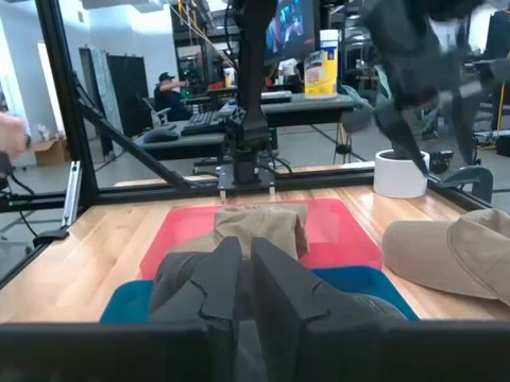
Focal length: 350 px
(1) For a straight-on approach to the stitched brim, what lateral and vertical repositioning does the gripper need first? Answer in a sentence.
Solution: Move the gripper 23.6 cm right and 16.4 cm down.
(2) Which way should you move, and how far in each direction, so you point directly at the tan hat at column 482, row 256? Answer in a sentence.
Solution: Shift 27.2 cm right and 13.4 cm down.
